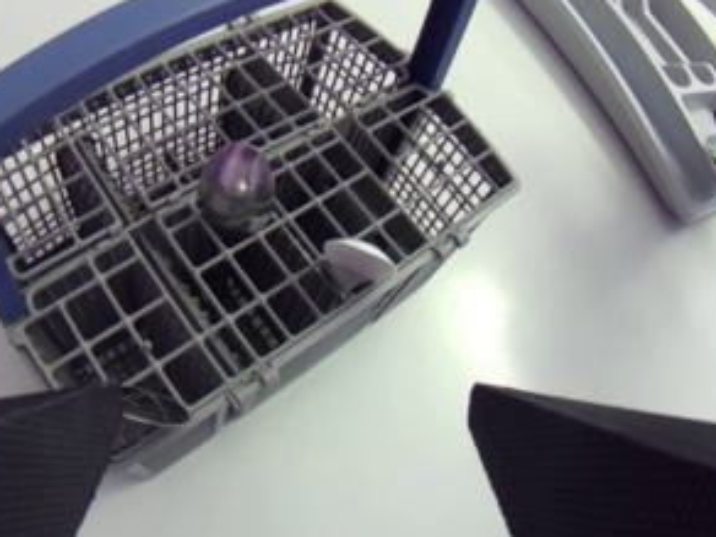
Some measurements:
Question: which one closer to camera, the surface at [91, 185] or the surface at [587, 484]?
Answer: surface at [587, 484]

Question: Which has the lower depth value, the surface at [23, 479] or the surface at [52, 11]?
Answer: surface at [23, 479]

Question: Tell me: the surface at [99, 20] or the surface at [709, 40], which is nearer the camera?
Answer: surface at [99, 20]

Question: What's the range from the camera to the surface at [604, 35] (centimeters)? Roughly is fine.
Answer: 53

Question: What is the distance between the surface at [709, 40] and the surface at [99, 20], measured point to point (centimeters)? Roughly is fine.
Answer: 74

Question: What's the length of the vector from the surface at [23, 479] to the surface at [587, 484] (centimeters)? Roughly is fine.
Answer: 8

